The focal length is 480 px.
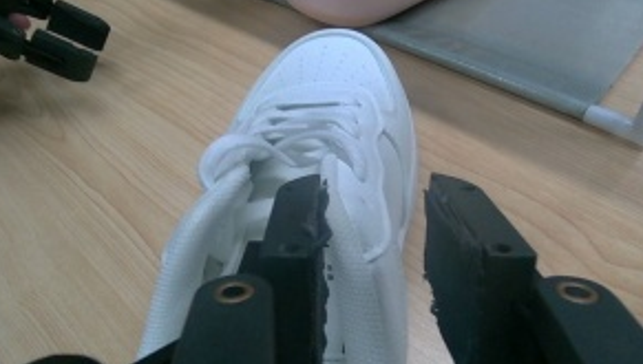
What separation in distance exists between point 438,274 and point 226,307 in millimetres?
48

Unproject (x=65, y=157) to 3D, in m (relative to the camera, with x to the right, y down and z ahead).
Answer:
(-0.169, -0.016, 0.322)

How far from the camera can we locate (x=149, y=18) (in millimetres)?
423

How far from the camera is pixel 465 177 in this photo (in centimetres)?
26.3

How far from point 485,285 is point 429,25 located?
0.31m

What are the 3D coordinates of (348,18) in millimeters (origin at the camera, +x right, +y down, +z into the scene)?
(19, -115, 339)

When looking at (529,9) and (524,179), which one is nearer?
(524,179)

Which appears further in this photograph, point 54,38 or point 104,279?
point 54,38

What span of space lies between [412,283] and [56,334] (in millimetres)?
177

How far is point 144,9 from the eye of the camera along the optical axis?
1.422ft

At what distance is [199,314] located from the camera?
0.07m

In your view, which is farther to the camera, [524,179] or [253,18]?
[253,18]

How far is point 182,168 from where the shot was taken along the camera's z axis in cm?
30.0

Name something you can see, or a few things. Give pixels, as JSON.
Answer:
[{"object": "sneaker", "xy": [367, 188]}]

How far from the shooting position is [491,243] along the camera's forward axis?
7.7 centimetres

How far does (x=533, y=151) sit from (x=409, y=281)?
10.8 centimetres

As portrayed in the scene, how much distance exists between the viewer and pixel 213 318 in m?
0.07

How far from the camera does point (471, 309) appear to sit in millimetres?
79
